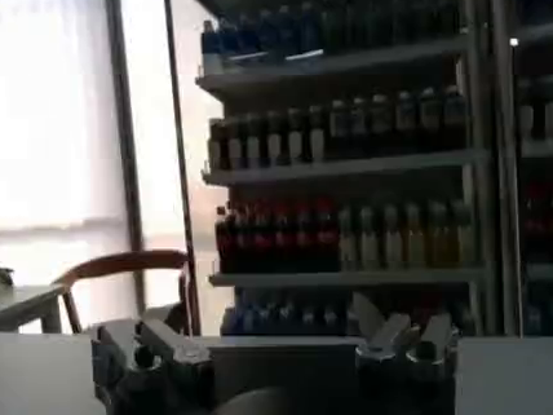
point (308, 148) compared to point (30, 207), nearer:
point (308, 148)
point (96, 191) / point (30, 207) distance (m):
0.46
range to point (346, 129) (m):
1.41
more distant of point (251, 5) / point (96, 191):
point (96, 191)
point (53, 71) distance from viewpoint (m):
2.30
